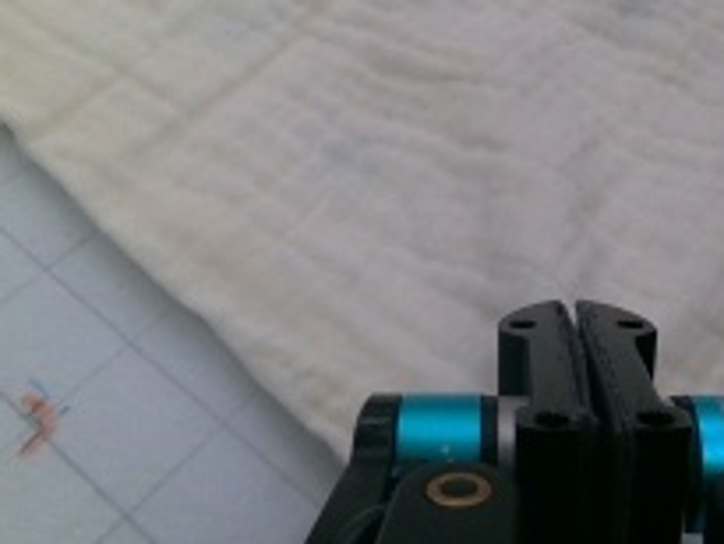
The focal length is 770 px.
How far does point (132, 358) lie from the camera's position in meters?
0.14

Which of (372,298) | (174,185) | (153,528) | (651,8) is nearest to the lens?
(153,528)

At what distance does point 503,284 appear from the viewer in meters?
0.14

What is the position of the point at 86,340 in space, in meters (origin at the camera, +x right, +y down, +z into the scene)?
(-0.047, 0.012, 0.142)

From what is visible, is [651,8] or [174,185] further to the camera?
[651,8]

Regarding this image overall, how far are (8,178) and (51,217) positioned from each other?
14mm

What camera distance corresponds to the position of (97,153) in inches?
6.61

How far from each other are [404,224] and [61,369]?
2.56 inches

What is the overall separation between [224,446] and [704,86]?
12.7 centimetres

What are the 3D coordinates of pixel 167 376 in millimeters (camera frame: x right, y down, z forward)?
(-32, 18, 136)

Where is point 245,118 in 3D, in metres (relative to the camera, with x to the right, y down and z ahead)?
(-0.023, -0.032, 0.170)

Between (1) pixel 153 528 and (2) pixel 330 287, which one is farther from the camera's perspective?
(2) pixel 330 287

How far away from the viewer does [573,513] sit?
0.235 ft

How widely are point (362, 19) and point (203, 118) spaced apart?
45 millimetres

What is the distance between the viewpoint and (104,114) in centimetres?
17.4

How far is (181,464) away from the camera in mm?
126

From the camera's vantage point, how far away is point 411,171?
158 millimetres

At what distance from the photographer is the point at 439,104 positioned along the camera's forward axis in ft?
0.55

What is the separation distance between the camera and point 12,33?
192 millimetres

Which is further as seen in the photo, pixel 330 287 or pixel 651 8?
pixel 651 8

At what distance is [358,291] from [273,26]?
7.7 centimetres

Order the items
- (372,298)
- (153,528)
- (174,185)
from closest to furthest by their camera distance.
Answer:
1. (153,528)
2. (372,298)
3. (174,185)

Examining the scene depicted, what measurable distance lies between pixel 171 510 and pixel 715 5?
16.5 centimetres
